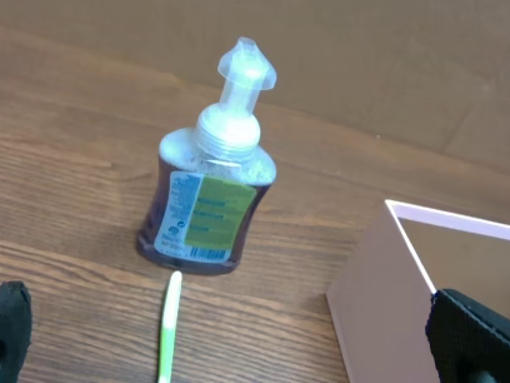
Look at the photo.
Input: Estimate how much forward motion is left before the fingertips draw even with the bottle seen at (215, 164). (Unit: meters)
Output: Roughly 0.158 meters ahead of the tips.
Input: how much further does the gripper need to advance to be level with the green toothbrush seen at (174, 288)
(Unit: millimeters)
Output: Roughly 144 millimeters.
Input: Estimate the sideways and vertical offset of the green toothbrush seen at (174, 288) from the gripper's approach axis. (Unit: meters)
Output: It's 0.040 meters to the left and 0.133 meters down in the gripper's frame.
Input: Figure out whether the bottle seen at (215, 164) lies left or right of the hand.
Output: The answer is left.
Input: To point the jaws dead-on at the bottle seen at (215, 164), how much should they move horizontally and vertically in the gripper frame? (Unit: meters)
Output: The in-plane displacement from the gripper axis to the bottle seen at (215, 164) amounts to 0.011 meters to the left and 0.044 meters down.
